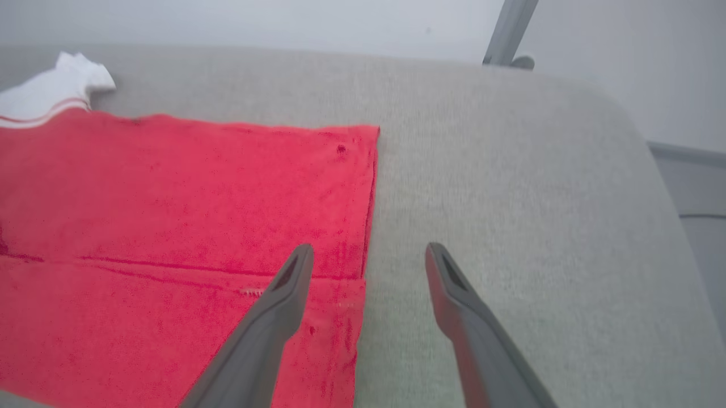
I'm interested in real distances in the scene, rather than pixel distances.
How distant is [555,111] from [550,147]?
2.34 inches

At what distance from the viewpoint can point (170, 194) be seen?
0.736 feet

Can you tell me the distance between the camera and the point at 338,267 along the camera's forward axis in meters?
0.195

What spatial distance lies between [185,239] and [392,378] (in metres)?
0.174

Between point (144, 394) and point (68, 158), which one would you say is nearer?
point (144, 394)

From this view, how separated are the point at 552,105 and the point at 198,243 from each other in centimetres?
36.7

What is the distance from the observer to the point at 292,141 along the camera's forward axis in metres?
0.255

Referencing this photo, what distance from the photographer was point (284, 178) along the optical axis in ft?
0.765

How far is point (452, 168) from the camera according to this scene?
247 mm

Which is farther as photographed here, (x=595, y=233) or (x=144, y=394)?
(x=595, y=233)

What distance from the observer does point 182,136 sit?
25.6 centimetres

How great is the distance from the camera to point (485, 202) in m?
0.230

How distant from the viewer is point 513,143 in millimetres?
265

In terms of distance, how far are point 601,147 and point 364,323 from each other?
0.935 ft

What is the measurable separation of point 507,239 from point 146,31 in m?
0.694

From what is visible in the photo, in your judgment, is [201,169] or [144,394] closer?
[144,394]

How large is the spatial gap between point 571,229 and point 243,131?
0.296 m

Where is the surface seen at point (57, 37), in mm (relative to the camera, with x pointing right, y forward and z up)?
(-611, 517, 330)

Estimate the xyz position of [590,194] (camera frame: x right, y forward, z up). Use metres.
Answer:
(0.199, 0.239, 0.006)

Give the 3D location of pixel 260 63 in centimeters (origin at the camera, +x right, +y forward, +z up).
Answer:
(-12.0, 32.5, 16.2)

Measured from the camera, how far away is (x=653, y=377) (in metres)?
0.170
